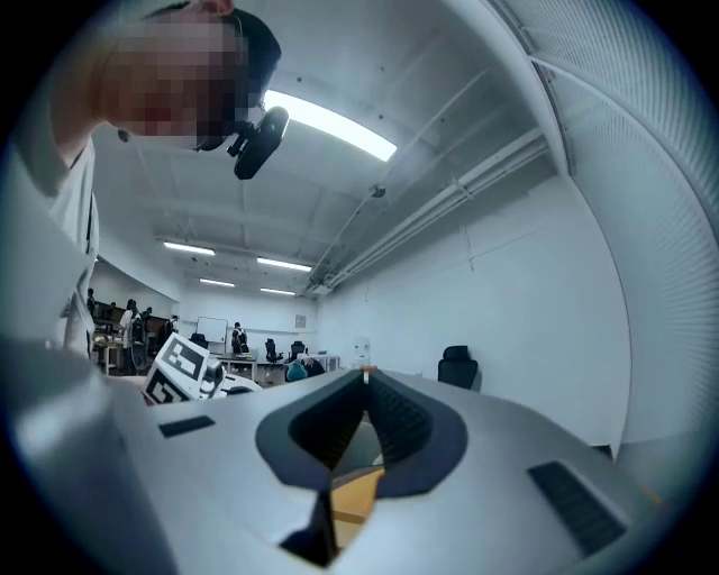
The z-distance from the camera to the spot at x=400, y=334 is 2.88m.
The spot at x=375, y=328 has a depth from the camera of 3.55m.
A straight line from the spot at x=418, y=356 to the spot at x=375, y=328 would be 1.26m long.
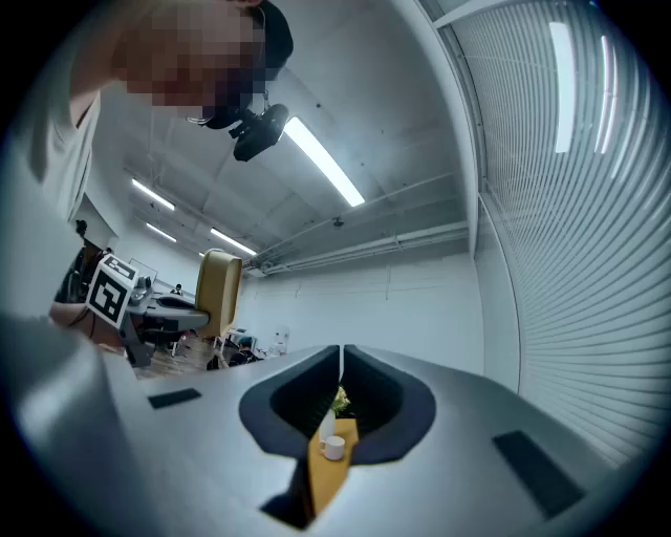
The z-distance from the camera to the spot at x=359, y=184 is 2.58m.
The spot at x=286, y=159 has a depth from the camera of 2.36m.
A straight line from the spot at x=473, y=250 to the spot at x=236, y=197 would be 4.70m long.
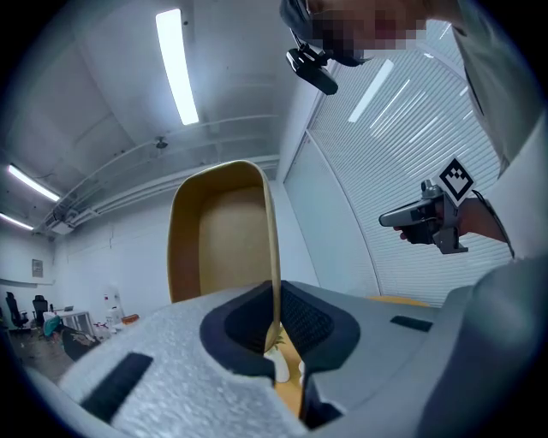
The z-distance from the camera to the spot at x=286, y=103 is 1.43m.
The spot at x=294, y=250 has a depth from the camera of 2.02m.
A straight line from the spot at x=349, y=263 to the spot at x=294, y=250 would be 0.98m long.
